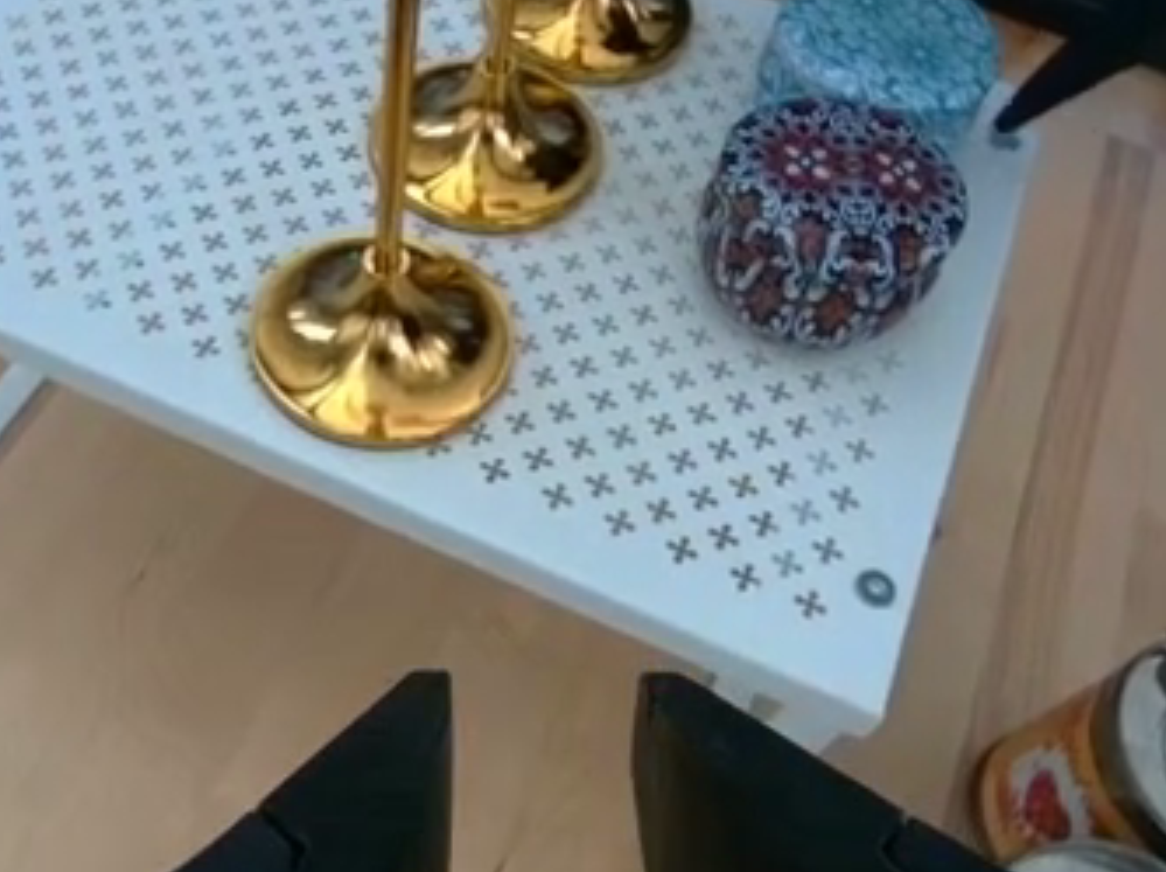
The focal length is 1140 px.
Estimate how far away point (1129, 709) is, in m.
0.335
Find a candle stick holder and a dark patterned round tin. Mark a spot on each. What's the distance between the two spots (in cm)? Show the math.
Candle stick holder: pixel (379, 316), depth ≈ 27.7 cm
Dark patterned round tin: pixel (831, 218), depth ≈ 27.0 cm
Difference across the image ≈ 11.0 cm
Depth difference = 27.7 - 27.0 = 0.7 cm
Straight-line distance = √(difference across the image² + depth difference²) = √(11.0² + 0.7²) = 11.0 cm
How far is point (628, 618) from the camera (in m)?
0.267
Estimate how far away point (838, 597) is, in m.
0.268
